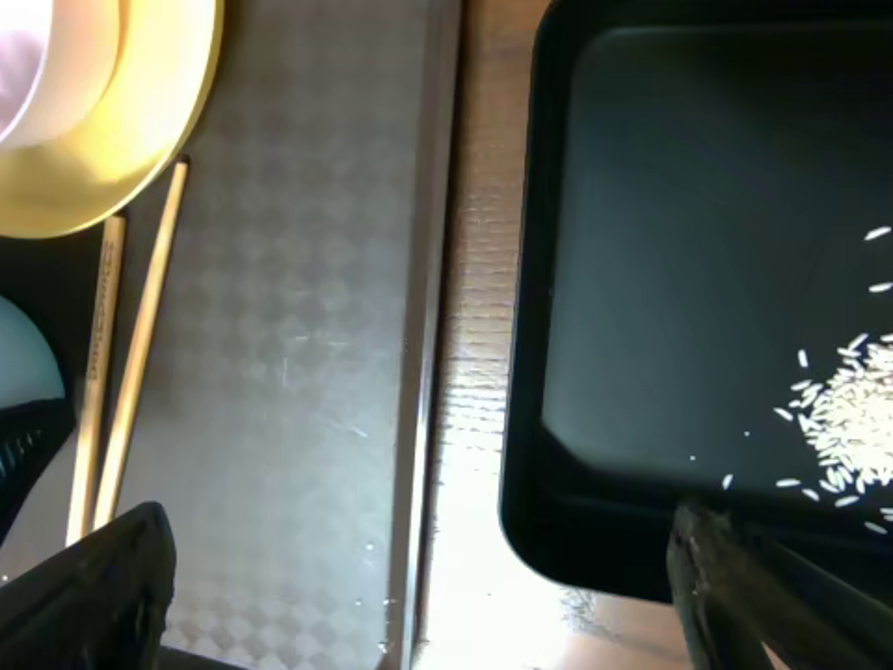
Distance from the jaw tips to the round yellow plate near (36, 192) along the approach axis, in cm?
18.2 cm
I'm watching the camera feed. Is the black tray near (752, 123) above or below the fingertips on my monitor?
above
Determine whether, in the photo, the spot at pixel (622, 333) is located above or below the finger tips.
above
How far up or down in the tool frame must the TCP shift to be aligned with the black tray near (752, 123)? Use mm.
53 mm up
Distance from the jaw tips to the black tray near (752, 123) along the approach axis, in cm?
12.6 cm
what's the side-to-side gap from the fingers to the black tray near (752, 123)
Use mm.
107 mm right
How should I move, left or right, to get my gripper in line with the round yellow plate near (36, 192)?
left
